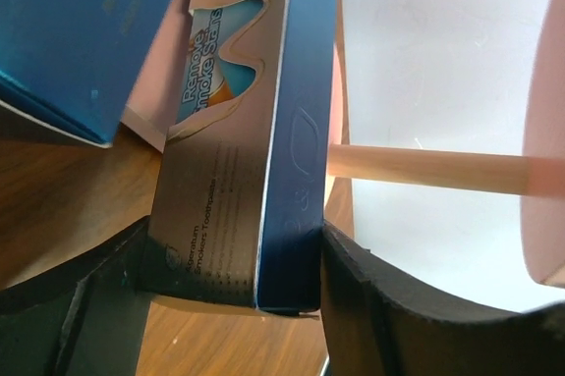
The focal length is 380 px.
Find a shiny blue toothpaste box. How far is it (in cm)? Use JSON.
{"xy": [50, 9], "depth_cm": 5.9}
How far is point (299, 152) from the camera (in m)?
0.123
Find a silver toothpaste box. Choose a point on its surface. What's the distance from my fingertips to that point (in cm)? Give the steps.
Where the fingertips would meet: pixel (235, 225), depth ≈ 14.8 cm
Silver toothpaste box: pixel (236, 220), depth ≈ 10.9 cm
Forward = object depth - fingertip depth = 10.9 - 14.8 = -3.9 cm
Right of the fingertips ≈ 0.2 cm
Down from the fingertips ≈ -0.8 cm
Total distance = √(forward² + right² + down²) = √((-3.9)² + 0.2² + (-0.8)²) = 4.0 cm
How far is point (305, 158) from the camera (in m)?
0.125
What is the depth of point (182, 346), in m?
0.224
